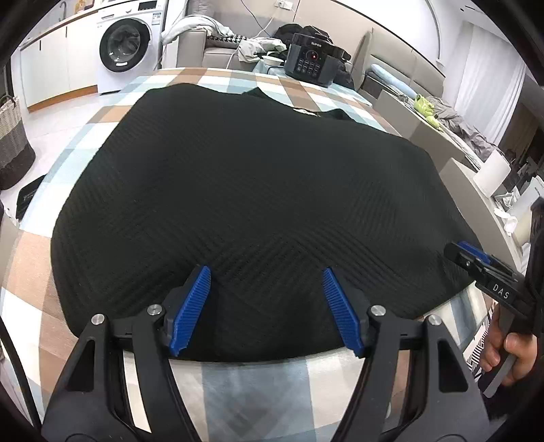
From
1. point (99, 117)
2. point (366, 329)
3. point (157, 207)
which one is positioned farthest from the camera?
point (99, 117)

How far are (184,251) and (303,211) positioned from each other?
0.103 m

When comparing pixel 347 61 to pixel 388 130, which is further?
pixel 347 61

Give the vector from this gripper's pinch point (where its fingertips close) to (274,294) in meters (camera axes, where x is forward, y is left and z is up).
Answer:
(0.002, -0.006, -0.017)

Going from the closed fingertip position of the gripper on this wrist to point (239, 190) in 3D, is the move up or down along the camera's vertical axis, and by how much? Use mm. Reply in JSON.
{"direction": "up", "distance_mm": 57}

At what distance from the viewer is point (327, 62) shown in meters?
0.824

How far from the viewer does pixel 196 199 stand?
0.539ft

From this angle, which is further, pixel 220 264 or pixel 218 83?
pixel 218 83

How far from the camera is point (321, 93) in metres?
0.515

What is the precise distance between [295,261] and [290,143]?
151 millimetres

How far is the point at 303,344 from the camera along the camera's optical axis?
0.118 metres

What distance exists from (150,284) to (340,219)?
16.4 centimetres

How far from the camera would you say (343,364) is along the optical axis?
0.116 metres

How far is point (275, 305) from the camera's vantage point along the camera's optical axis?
0.421ft

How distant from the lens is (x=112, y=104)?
0.925ft

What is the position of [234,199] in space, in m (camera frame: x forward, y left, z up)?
(0.173, 0.025, 0.014)

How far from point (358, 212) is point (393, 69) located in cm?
332.8

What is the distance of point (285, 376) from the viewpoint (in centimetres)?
10.7

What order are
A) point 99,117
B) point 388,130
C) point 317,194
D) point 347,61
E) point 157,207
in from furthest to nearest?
point 347,61
point 388,130
point 99,117
point 317,194
point 157,207

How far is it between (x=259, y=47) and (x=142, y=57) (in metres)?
0.961

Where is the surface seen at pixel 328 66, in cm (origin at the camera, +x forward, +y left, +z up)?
(84.8, -32.7, 76.9)

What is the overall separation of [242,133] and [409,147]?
1.145 feet

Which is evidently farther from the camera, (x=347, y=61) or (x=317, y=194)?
(x=347, y=61)

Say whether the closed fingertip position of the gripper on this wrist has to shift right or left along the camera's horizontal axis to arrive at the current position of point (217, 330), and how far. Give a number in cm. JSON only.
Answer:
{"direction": "left", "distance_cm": 2.9}

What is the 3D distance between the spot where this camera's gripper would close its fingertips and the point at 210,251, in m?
0.040

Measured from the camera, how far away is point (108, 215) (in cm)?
13.5

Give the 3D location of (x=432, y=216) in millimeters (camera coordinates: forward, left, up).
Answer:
(234, -242, -1)
